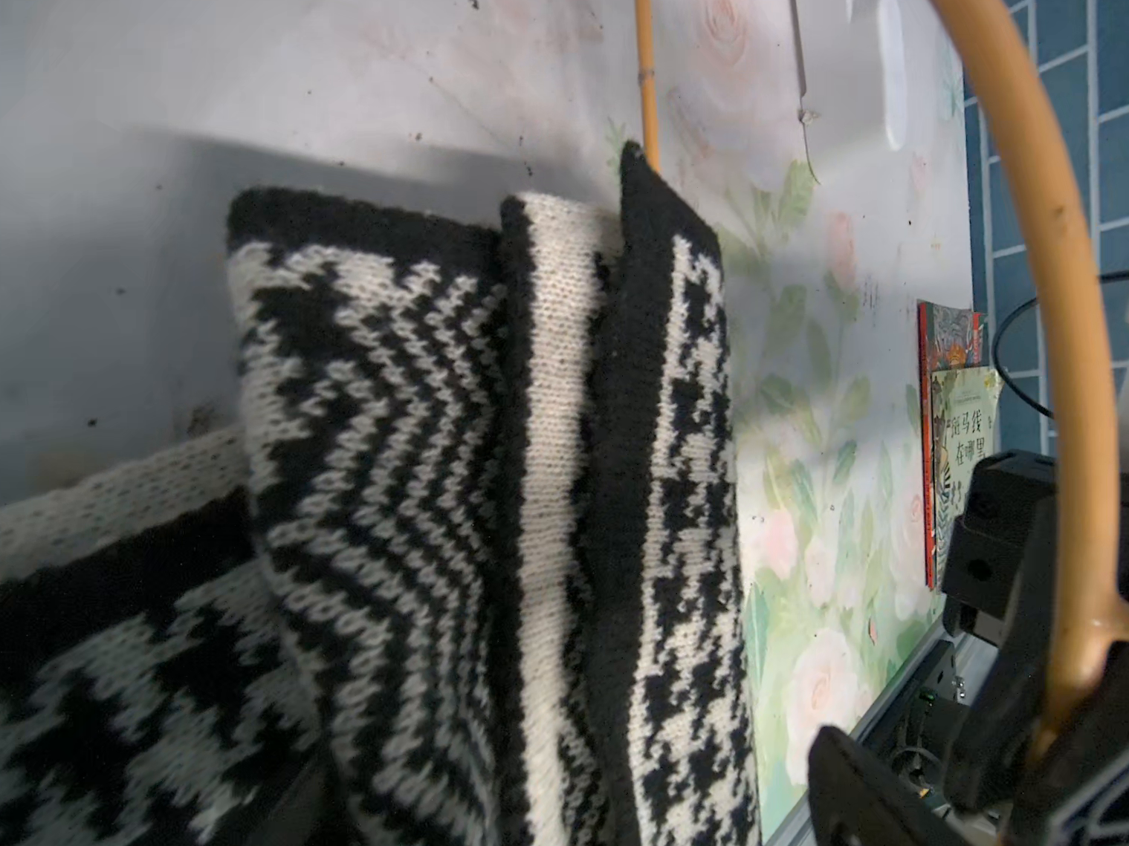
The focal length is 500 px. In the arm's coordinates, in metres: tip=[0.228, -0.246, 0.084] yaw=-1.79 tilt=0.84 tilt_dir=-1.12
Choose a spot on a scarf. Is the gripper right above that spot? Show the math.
Scarf: pixel (468, 479)
Where the gripper would land: (528, 701)
Error right in the picture ≈ -0.012 m
Error up in the picture ≈ 0.045 m
Picture right, in the arm's axes = (cos(yaw), sin(yaw)) = (cos(-1.79), sin(-1.79)) = (-0.217, -0.976)
Picture up, in the arm's axes = (-sin(yaw), cos(yaw)) = (0.976, -0.217)
Move = error right × picture right + error up × picture up = -0.012 × (-0.217, -0.976) + 0.045 × (0.976, -0.217) = (0.047, 0.002) m
New position = tip + move = (0.228, -0.246) + (0.047, 0.002) = (0.275, -0.244) m
Distance to move = √(0.047² + 0.002²) = 0.047 m
Lined up (within 0.02 m)? 0.047 ≥ 0.02, so no
